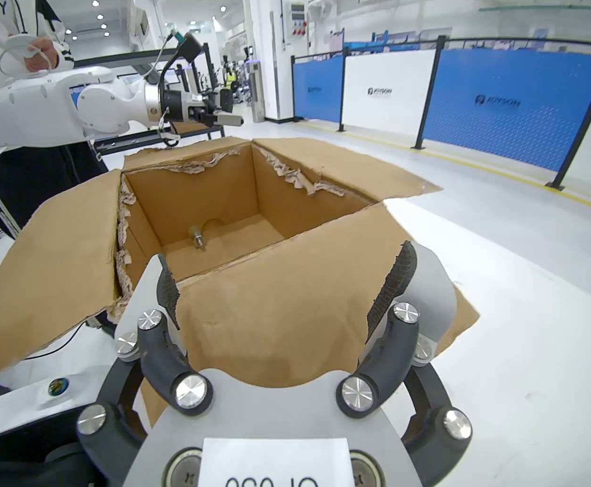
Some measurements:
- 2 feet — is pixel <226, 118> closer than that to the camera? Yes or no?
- yes
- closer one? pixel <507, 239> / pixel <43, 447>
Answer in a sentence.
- Out of pixel <507, 239> and pixel <43, 447>, closest to the camera is pixel <43, 447>.
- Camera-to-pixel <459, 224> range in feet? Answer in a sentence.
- The distance between the lens and pixel <459, 224> is 5.0 feet.
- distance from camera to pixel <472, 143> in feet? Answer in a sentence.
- The camera sees pixel <472, 143> at a depth of 7.7 feet.
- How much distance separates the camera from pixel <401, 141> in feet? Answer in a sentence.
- Relative to the camera, pixel <401, 141> sits at a depth of 10.0 feet.
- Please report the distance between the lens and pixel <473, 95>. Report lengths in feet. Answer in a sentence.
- Measured from the camera, pixel <473, 95> is 7.2 feet away.
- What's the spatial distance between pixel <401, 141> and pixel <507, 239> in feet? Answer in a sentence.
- The real-world distance between pixel <401, 141> and pixel <507, 239> is approximately 6.9 feet.
